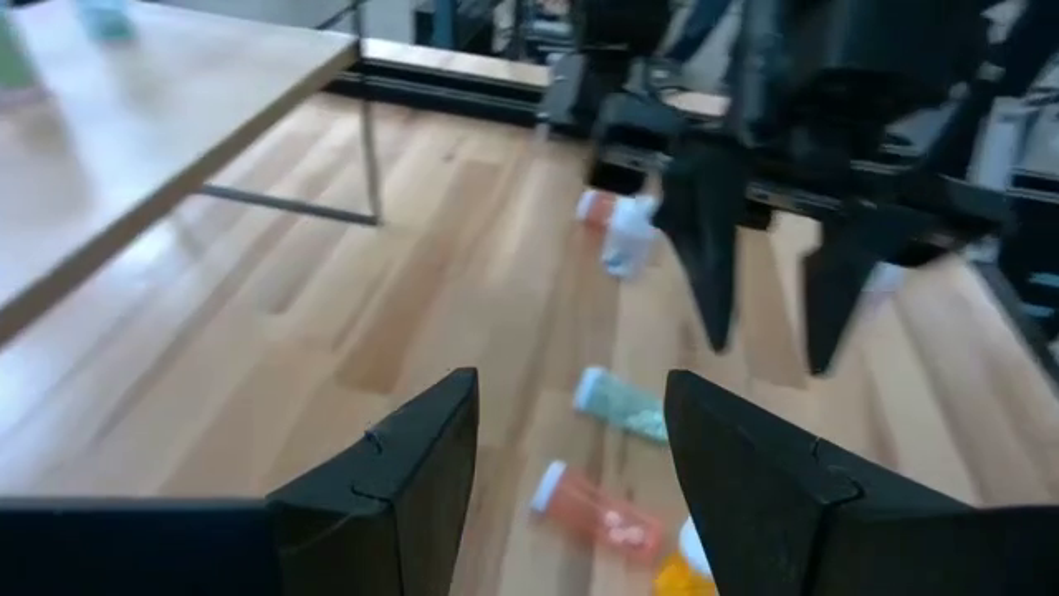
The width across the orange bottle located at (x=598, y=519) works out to 24 mm.
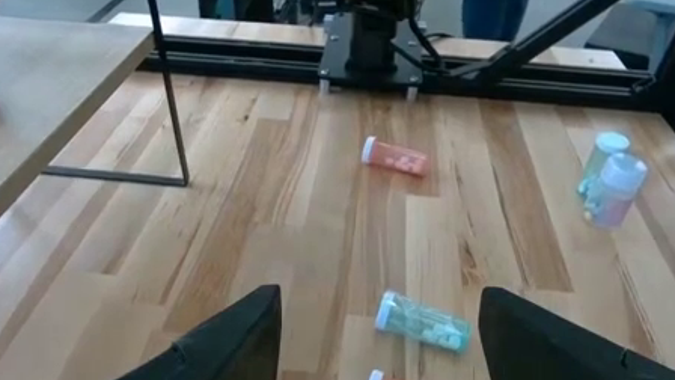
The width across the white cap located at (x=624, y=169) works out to 31 mm.
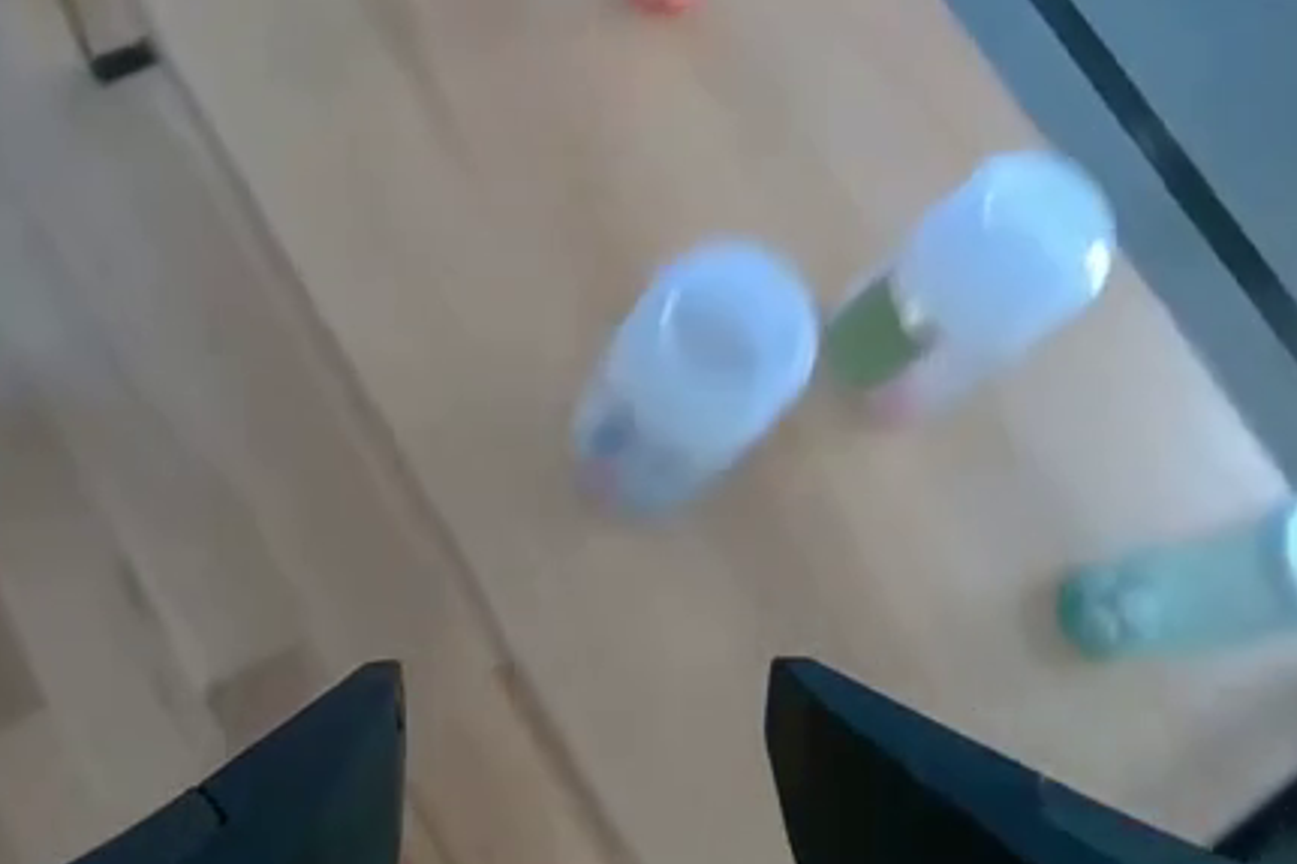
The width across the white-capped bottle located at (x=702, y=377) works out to 31 mm.
